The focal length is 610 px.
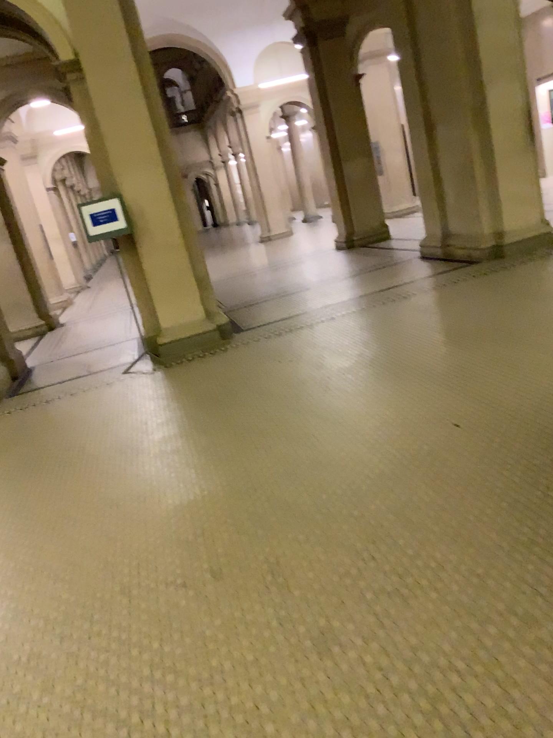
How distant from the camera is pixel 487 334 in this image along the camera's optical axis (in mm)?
4762

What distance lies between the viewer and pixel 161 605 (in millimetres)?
2436

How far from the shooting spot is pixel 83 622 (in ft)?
8.02

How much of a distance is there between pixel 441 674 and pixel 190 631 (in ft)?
3.02

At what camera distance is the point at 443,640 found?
6.29 ft

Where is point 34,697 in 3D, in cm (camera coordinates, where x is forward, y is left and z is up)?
(209, 82, -115)

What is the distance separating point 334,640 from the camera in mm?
2031

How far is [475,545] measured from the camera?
2332 millimetres

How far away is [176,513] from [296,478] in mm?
656

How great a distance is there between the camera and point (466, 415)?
349cm

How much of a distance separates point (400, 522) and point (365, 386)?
71.5 inches

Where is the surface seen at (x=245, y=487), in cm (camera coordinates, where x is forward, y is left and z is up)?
(328, 16, -68)

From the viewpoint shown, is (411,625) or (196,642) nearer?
(411,625)

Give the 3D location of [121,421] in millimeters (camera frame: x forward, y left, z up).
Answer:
(4902, 1236, -480)

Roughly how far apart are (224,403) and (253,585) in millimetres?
2358

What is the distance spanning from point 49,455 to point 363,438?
240cm

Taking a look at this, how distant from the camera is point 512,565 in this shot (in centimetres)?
217

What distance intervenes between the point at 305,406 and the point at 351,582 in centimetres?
202

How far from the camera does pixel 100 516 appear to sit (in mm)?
3355
